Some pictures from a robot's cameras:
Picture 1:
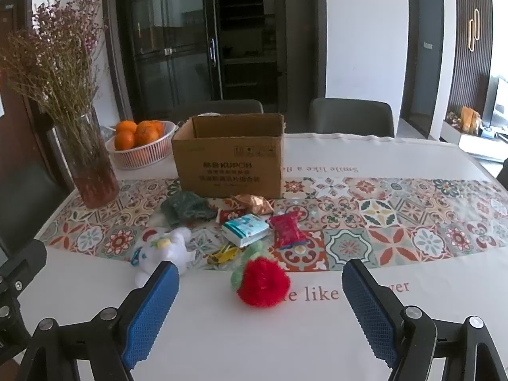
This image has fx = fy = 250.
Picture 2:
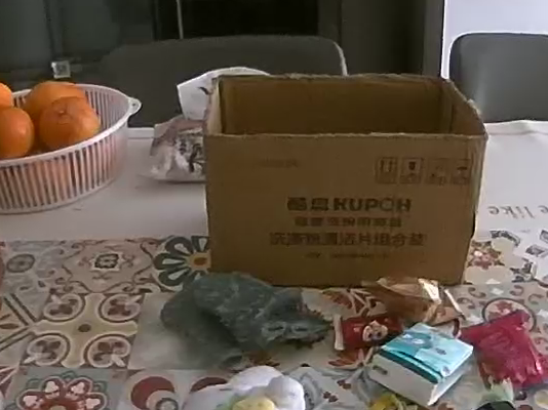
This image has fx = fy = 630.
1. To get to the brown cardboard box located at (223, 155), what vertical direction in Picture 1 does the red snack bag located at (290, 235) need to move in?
up
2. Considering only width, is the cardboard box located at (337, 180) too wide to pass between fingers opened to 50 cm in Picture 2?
nope
